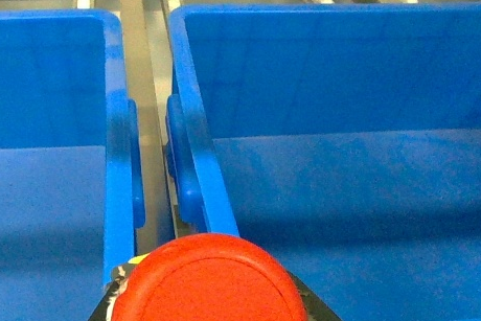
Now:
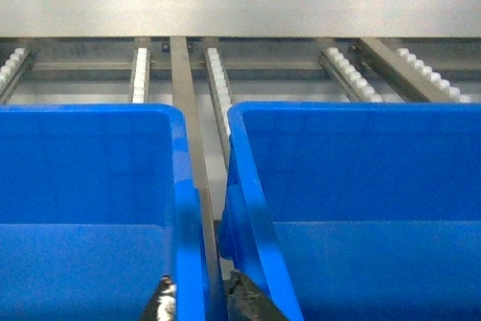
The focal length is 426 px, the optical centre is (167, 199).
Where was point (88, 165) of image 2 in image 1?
[20, 82]
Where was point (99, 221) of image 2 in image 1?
[41, 144]
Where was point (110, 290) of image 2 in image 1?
[54, 214]
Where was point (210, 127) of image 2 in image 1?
[162, 46]
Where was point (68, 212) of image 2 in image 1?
[6, 136]
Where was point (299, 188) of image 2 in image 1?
[248, 101]
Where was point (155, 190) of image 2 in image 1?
[97, 108]
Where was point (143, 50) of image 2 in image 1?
out of view
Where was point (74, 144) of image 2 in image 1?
[2, 59]
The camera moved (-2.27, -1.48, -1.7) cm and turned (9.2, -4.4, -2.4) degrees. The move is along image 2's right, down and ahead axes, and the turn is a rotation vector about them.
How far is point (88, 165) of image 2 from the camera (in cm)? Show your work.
In image 1: (20, 82)
Lens distortion: small
Without the rotation = (20, 82) rotated by (-9.2, 4.4, 2.4) degrees = (63, 150)
Parallax in x = 63 − 88 = -25 px
Pixels from centre = 63 − 167 = -104 px
Depth = (focal length × move right − pixels from centre × move ahead) ÷ parallax = (426 × (-2.27) − (-104) × (-1.7)) ÷ (-25) = (-967.02 − 176.8) ÷ (-25) = -1143.82 ÷ (-25) = 45.8 cm
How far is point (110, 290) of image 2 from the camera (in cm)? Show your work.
In image 1: (54, 214)
Lens distortion: small
Without the rotation = (54, 214) rotated by (-9.2, 4.4, 2.4) degrees = (85, 279)
Parallax in x = 85 − 110 = -25 px
Pixels from centre = 85 − 167 = -82 px
Depth = (focal length × move right − pixels from centre × move ahead) ÷ parallax = (426 × (-2.27) − (-82) × (-1.7)) ÷ (-25) = (-967.02 − 139.4) ÷ (-25) = -1106.42 ÷ (-25) = 44.3 cm
